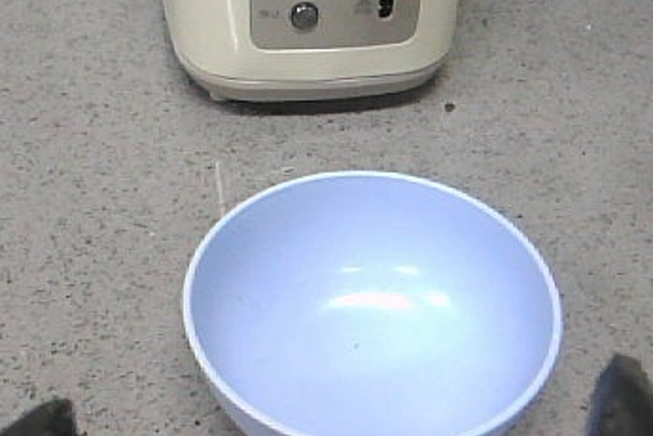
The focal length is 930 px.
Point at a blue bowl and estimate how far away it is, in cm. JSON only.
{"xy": [373, 317], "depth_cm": 38.4}
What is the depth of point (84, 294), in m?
0.395
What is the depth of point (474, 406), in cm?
34.6
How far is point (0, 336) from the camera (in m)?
0.377
